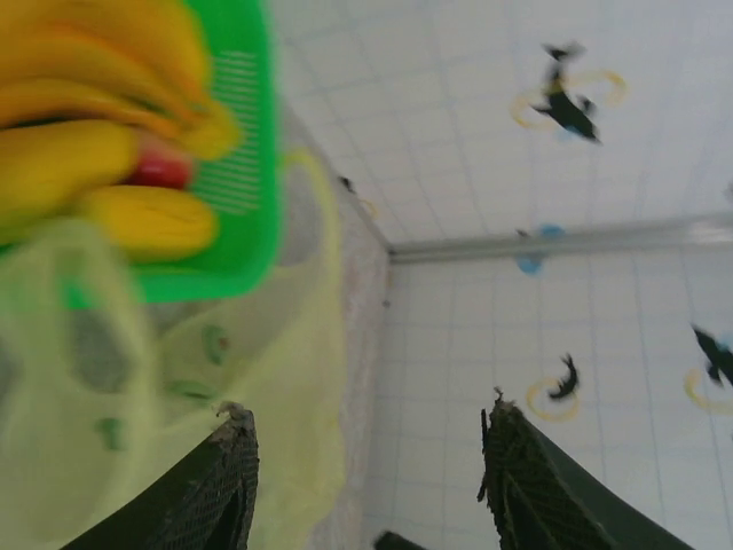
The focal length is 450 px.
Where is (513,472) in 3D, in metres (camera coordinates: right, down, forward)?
(0.026, 0.034, 0.077)

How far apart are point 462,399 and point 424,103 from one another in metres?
0.51

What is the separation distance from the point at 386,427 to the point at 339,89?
59.4 centimetres

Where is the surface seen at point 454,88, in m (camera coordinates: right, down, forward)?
(0.111, -0.235, 0.559)

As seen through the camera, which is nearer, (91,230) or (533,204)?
(91,230)

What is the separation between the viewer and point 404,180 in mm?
748

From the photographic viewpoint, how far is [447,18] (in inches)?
18.65

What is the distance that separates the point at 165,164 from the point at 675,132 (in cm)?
62.2

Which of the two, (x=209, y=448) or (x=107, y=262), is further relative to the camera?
(x=107, y=262)

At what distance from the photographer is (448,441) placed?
0.80m

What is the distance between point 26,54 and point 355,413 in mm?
615

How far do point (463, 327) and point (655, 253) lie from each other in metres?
0.36

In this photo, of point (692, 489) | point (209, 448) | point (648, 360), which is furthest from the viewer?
point (648, 360)

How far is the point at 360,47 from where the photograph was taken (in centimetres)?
51.7

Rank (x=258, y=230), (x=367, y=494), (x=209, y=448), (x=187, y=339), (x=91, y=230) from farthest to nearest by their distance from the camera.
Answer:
(x=367, y=494) > (x=187, y=339) > (x=258, y=230) > (x=91, y=230) > (x=209, y=448)

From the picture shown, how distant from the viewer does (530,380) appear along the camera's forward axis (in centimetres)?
78.6

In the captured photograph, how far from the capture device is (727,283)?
2.393 ft

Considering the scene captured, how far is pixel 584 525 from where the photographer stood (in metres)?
0.06

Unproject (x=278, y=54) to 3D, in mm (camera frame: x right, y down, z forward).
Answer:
(-104, -268, 537)

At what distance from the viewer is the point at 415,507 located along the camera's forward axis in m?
0.77

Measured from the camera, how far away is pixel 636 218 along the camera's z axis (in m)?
0.78

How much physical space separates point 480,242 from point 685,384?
0.41 metres

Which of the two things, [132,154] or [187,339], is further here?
[187,339]
